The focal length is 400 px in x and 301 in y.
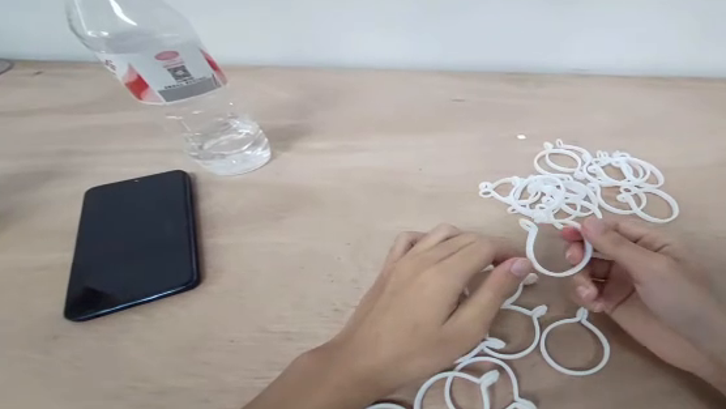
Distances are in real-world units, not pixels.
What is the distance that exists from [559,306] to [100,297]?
47.8cm

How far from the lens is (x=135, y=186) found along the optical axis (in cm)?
52.2

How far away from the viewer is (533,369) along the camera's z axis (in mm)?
237

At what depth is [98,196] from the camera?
1.776 feet

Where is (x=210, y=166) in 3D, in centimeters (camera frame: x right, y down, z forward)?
(-13.2, -4.9, 44.4)

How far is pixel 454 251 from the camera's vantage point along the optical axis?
0.782ft

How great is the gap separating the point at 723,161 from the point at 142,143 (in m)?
0.612

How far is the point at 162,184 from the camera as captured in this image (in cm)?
50.9

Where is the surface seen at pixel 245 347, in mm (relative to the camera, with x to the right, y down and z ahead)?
(-67, 119, 303)

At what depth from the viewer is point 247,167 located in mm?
440

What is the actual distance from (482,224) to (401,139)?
0.166 metres

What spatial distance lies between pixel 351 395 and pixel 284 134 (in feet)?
1.128

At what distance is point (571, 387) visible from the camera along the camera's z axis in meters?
0.225

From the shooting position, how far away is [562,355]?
237 millimetres

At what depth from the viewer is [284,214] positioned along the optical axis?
38.7cm

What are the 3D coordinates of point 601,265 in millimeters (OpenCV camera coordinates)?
(152, 54, 233)
